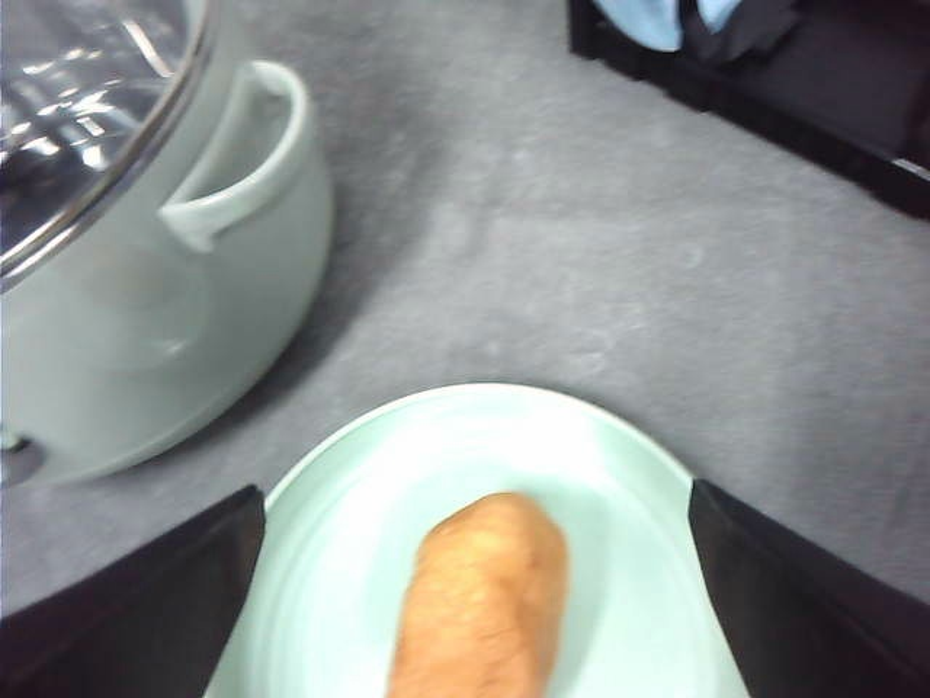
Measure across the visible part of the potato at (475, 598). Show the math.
True span ≈ 5.3 cm
Edges: (408, 587), (563, 614)
Apparent span = √((563 − 408)² + (614 − 587)²) = 157 px
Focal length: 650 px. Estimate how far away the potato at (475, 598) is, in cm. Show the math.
Depth = focal length × true span ÷ apparent span = 650 × 5.3 ÷ 157 = 21.9 cm
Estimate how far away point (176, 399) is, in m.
0.26
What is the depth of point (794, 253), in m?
0.31
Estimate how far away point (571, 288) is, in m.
0.32
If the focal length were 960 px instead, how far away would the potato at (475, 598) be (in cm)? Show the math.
Depth = focal length × true span ÷ apparent span = 960 × 5.3 ÷ 157 = 32.4 cm
